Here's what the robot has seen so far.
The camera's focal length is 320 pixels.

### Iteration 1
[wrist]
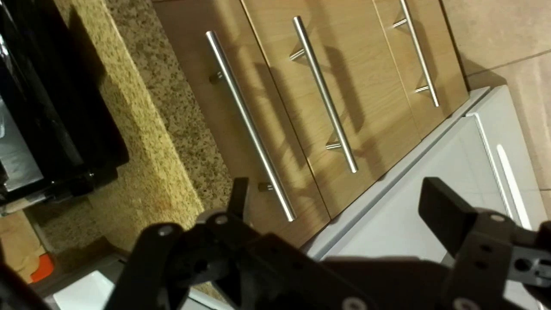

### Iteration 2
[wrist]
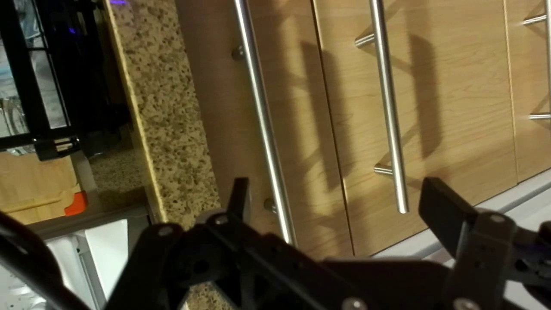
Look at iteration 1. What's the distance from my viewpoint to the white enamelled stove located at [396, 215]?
about 0.434 m
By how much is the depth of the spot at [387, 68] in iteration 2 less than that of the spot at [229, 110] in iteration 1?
0.063 m
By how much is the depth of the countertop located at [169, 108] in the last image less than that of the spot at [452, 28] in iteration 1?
0.649 m
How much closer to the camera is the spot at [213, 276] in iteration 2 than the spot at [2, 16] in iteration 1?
0.180 m
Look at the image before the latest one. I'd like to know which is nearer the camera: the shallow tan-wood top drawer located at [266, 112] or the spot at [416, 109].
the shallow tan-wood top drawer located at [266, 112]
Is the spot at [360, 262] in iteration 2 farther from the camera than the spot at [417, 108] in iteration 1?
no
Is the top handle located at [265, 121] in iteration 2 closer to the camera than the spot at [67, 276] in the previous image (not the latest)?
yes
